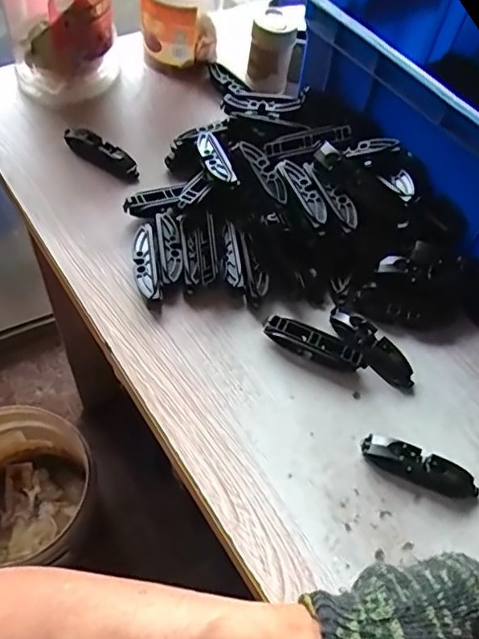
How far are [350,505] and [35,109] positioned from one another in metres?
0.497

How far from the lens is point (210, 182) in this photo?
18.08 inches

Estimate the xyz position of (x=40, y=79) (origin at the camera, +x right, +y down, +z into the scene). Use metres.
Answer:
(-0.207, -0.248, 0.558)

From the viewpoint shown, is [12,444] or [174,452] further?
[12,444]

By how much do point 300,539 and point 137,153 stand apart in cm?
45.1

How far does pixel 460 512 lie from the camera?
0.363 metres

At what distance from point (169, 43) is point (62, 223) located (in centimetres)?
23.9

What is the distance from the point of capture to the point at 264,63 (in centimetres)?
57.3

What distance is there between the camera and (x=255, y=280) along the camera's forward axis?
43.8 centimetres

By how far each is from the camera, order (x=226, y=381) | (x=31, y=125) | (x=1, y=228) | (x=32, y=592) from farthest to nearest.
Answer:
(x=1, y=228) > (x=31, y=125) > (x=226, y=381) > (x=32, y=592)

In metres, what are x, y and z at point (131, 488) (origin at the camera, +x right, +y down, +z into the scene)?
(-0.208, 0.324, 1.006)

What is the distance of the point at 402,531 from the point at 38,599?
22.8cm

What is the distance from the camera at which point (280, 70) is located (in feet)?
1.897

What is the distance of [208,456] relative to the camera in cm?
36.3

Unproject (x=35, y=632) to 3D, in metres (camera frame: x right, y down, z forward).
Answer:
(-0.104, 0.160, 0.264)

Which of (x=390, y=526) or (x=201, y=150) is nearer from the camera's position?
(x=390, y=526)

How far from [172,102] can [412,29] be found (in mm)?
263

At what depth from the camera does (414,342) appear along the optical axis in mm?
435

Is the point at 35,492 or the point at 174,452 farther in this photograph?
the point at 35,492

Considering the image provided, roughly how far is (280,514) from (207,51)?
0.489m

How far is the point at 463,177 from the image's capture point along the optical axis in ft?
1.422

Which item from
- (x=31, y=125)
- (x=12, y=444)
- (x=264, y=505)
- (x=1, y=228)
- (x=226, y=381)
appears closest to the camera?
(x=264, y=505)

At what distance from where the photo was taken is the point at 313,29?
19.20 inches
